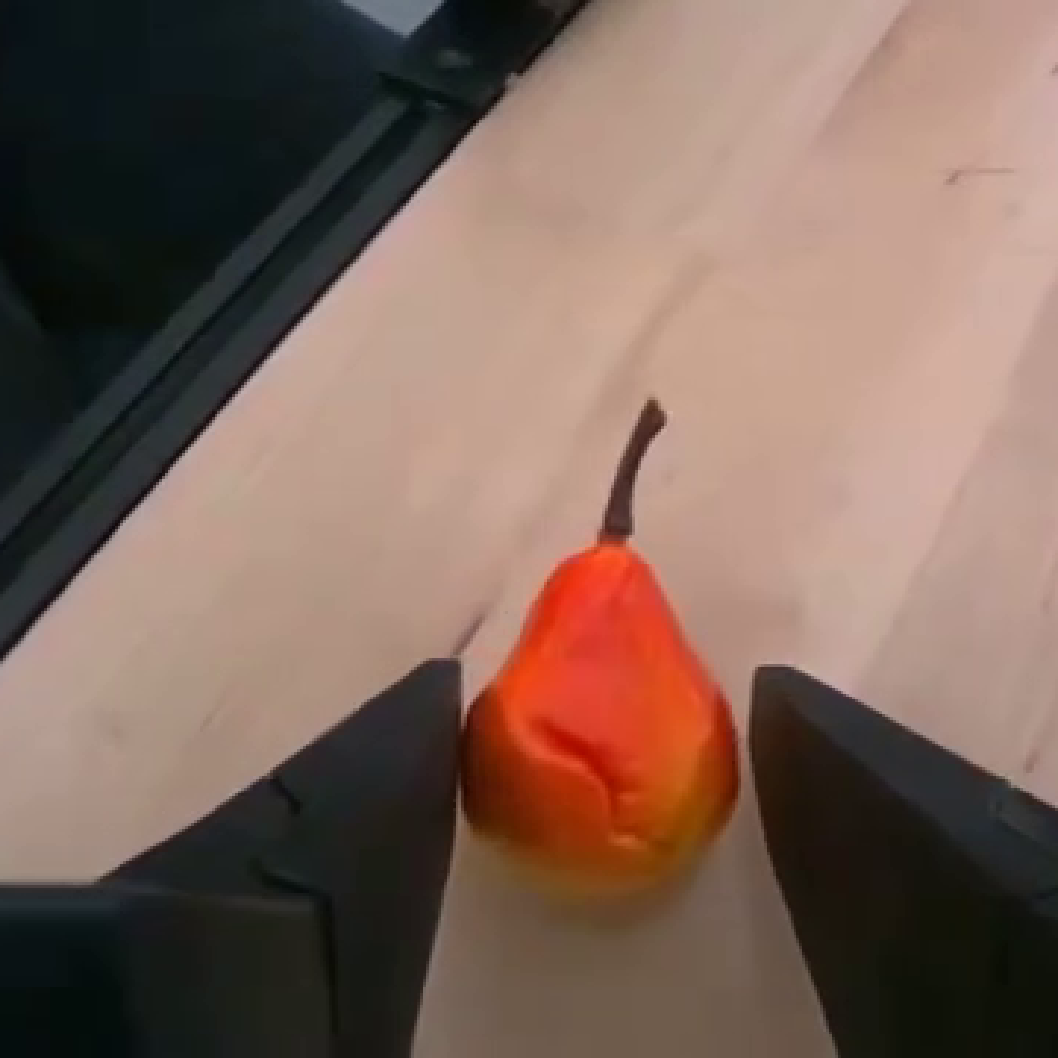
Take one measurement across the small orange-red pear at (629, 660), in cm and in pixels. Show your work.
Real size ~ 2.5 cm
Edge pixels: (534, 605), (730, 718)
Apparent size = sqrt((730 - 534)**2 + (718 - 605)**2) = 226 px
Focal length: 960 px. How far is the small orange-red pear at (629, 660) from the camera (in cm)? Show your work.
Depth = focal length * real size / apparent size = 960 * 2.5 / 226 = 10.6 cm
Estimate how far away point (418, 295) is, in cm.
16.4
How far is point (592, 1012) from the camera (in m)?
0.109
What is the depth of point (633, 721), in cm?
9.9
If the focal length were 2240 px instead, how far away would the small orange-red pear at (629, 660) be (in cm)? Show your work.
Depth = focal length * real size / apparent size = 2240 * 2.5 / 226 = 24.8 cm
